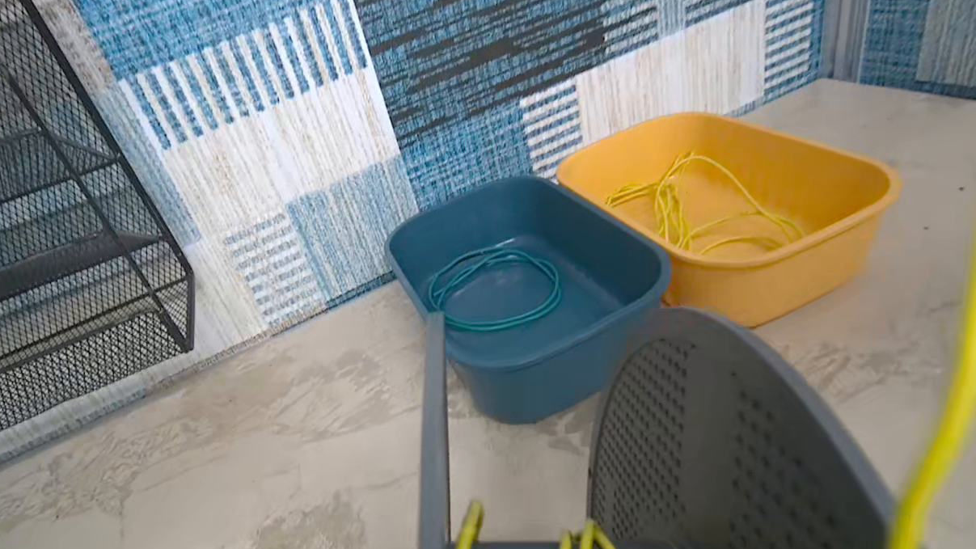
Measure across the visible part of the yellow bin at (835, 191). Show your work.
True size ≈ 25.2 cm
Edges: (559, 169), (865, 259)
Apparent size = sqrt((865 - 559)^2 + (259 - 169)^2) = 319 px
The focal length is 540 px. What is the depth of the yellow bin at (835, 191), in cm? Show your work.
Distance = focal length * true size / apparent size = 540 * 25.2 / 319 = 42.7 cm
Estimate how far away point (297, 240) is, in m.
0.569
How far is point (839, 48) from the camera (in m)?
0.663
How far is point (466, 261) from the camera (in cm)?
54.4
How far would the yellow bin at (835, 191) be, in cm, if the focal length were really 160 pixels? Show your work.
Distance = focal length * true size / apparent size = 160 * 25.2 / 319 = 12.6 cm
